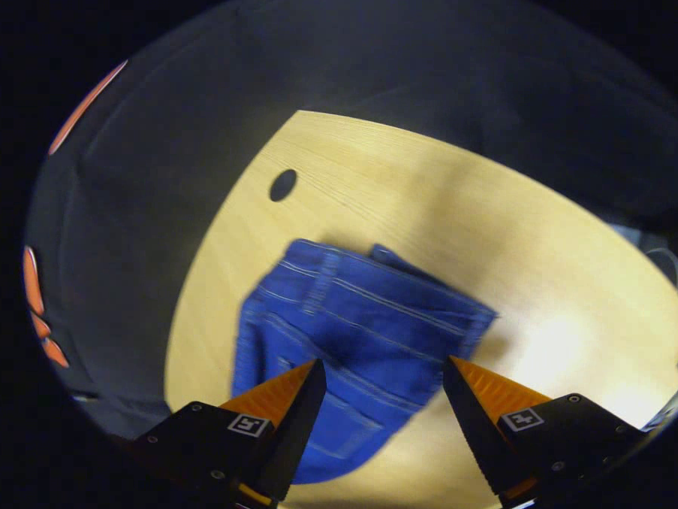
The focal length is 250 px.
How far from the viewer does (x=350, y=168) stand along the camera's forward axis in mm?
272

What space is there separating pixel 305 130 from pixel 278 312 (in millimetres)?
319

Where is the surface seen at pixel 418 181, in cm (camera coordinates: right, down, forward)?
(7.7, -8.3, 22.1)

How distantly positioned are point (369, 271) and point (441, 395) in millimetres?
132

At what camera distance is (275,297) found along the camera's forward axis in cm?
22.3

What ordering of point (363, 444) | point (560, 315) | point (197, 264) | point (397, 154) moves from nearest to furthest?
point (560, 315)
point (363, 444)
point (397, 154)
point (197, 264)

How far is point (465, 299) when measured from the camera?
0.164 meters

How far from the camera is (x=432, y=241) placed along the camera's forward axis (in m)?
0.200

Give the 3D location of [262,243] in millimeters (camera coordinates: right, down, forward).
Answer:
(-107, -18, 323)

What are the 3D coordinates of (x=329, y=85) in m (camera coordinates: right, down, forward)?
(-0.036, -0.370, 0.359)

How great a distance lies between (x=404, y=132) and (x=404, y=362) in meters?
0.274

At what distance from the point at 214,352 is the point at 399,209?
38.7 centimetres

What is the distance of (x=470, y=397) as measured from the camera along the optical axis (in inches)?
3.18

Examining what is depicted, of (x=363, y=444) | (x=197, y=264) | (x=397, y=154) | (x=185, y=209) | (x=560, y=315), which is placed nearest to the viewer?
(x=560, y=315)

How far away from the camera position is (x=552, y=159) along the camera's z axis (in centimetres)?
36.9

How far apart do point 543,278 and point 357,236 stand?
18.0 centimetres

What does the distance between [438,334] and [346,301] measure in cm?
8.1

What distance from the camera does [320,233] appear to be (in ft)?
0.884

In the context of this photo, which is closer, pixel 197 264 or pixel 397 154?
pixel 397 154

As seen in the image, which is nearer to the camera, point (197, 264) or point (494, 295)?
point (494, 295)

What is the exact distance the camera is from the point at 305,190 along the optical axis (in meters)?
0.303

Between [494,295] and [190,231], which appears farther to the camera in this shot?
[190,231]

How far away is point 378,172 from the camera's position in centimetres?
24.9
